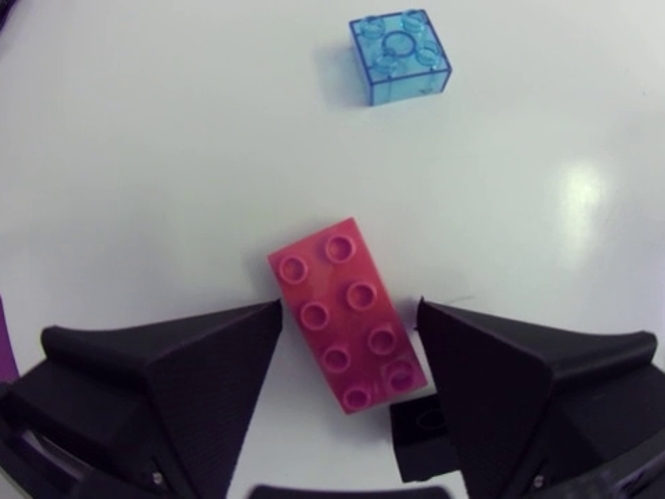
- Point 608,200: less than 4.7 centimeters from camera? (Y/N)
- N.
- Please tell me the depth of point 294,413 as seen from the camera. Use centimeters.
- Depth: 12.3 centimeters.
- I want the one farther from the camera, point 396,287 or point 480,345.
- It's point 396,287.
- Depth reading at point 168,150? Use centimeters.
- About 12.5 centimeters.
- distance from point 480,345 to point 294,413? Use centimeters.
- Around 8.7 centimeters, point to point.
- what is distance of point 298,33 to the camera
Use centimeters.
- Estimated at 11.6 centimeters.
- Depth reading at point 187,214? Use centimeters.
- Approximately 12.5 centimeters.
